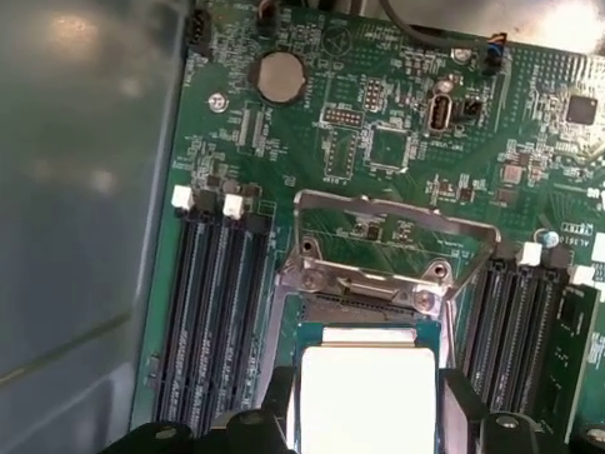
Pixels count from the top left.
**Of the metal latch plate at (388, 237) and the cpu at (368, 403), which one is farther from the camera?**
metal latch plate

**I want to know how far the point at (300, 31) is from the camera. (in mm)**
204

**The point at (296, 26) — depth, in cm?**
20.4

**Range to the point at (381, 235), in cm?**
20.5

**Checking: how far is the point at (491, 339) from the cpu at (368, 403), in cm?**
8.4

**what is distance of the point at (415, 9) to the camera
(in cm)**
21.0

